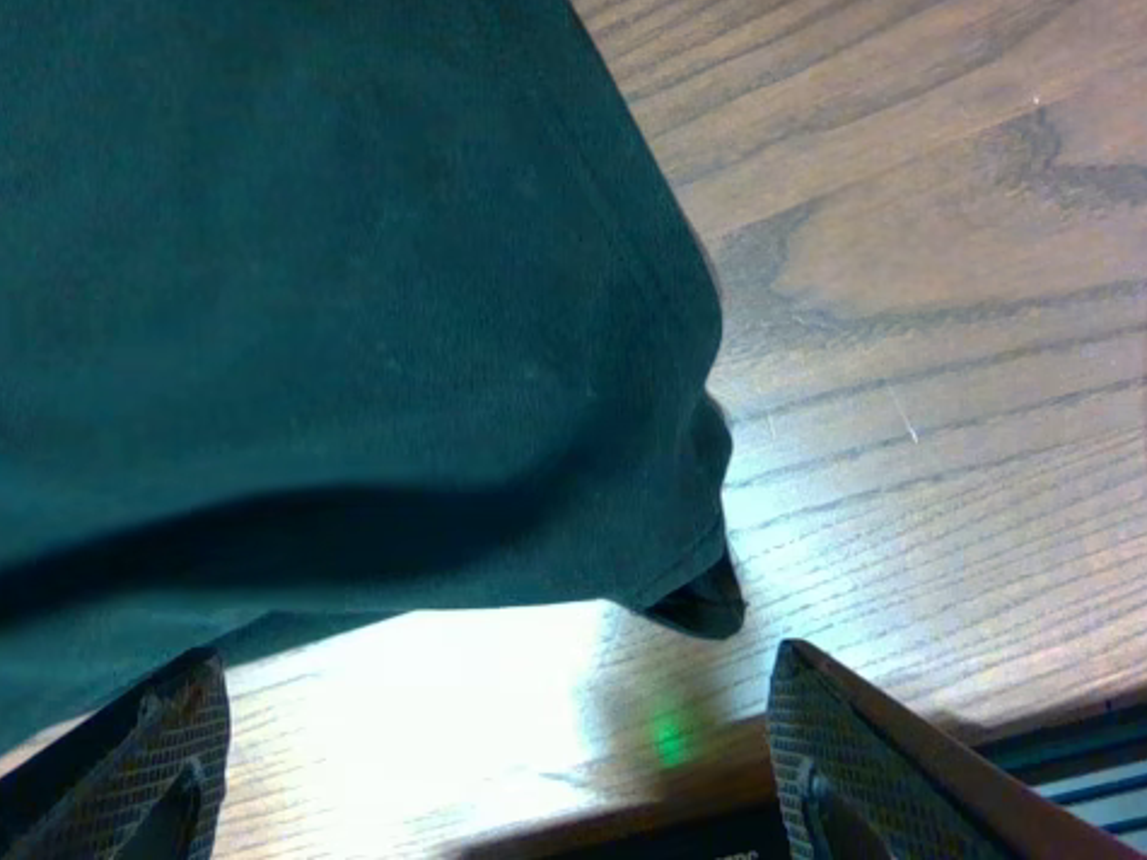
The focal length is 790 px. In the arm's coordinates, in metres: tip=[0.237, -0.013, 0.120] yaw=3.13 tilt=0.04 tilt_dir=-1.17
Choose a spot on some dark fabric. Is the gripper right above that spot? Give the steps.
Dark fabric: pixel (223, 312)
Where the gripper would land: (502, 373)
Gap right in the image ~ -0.074 m
Gap up in the image ~ 0.016 m
Image right, in the arm's axes = (cos(yaw), sin(yaw)) = (cos(3.13), sin(3.13)) = (-1.000, 0.012)
Image up, in the arm's axes = (-sin(yaw), cos(yaw)) = (-0.012, -1.000)
Move = gap right * image right + gap up * image up = -0.074 * (-1.000, 0.012) + 0.016 * (-0.012, -1.000) = (0.074, -0.017) m
New position = tip + move = (0.237, -0.013) + (0.074, -0.017) = (0.311, -0.030) m
Length of the move = sqrt(0.074**2 + (-0.017)**2) = 0.076 m
Lined up (within 0.02 m)? 0.076 >= 0.02, so no
